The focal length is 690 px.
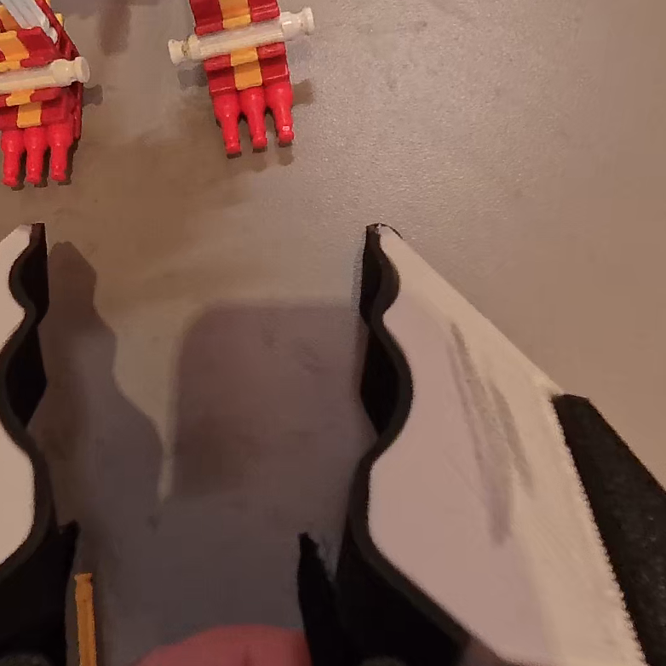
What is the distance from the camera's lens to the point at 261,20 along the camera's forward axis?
0.149 meters

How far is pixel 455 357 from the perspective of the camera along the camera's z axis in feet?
0.339

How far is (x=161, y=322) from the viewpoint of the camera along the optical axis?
0.154m

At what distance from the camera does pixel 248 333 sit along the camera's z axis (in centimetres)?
15.3

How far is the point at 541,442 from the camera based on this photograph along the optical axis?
0.091m

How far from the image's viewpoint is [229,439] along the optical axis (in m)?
0.148

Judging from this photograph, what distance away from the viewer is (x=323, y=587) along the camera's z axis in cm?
14.1
